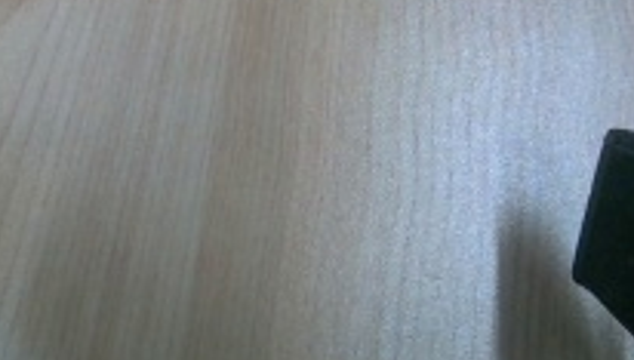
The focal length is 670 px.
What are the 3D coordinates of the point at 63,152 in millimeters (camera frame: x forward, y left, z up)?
(115, 46, 5)

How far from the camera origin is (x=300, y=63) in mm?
122

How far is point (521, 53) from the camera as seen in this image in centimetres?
12.4

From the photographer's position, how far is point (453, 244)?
11.4cm

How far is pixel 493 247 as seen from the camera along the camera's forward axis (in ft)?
0.374

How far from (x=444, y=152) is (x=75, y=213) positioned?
0.064 m

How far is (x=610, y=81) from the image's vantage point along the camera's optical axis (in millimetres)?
123

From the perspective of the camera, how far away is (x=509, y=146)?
119mm

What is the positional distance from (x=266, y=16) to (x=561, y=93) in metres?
0.053

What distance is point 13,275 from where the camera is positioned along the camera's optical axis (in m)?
0.108

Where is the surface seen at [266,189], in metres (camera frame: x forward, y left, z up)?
(0.115, 0.009, -0.001)

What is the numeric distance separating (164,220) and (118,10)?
4.3cm

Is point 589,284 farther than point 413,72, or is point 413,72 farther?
point 413,72

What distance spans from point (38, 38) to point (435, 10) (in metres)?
0.075

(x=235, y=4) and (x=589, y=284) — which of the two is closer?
(x=589, y=284)

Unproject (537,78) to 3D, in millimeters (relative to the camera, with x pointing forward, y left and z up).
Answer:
(123, -37, 18)

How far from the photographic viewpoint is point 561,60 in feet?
0.407

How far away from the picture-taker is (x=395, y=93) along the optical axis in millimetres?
121

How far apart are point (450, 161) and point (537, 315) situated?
27 mm

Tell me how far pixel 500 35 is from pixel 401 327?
0.179 feet
